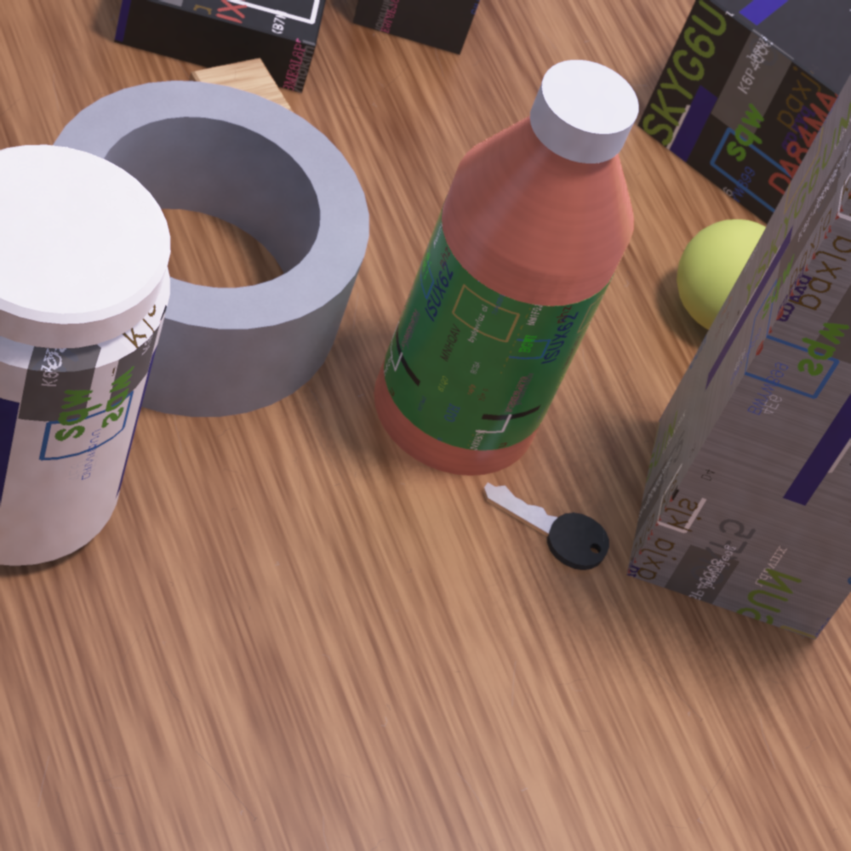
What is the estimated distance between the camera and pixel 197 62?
870mm

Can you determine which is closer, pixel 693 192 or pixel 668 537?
pixel 668 537

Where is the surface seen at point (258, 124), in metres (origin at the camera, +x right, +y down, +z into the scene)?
(-0.058, -0.104, 0.794)

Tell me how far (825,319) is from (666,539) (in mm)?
120

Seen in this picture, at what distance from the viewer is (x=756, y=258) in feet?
2.426

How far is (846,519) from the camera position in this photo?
0.731m

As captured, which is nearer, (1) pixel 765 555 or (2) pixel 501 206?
(2) pixel 501 206

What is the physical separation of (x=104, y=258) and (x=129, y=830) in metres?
0.170

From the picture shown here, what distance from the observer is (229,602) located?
733mm

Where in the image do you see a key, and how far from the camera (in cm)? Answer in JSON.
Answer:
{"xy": [559, 530], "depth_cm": 77.9}

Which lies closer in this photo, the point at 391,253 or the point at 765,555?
the point at 765,555

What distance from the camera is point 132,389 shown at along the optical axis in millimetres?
668

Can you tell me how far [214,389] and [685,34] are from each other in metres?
0.243

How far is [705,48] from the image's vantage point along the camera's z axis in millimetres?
870

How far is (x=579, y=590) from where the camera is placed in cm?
77.0

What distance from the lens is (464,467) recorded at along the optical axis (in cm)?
78.3

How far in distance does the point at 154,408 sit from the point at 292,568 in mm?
74

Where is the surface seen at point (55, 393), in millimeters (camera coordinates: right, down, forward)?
(-104, -9, 645)
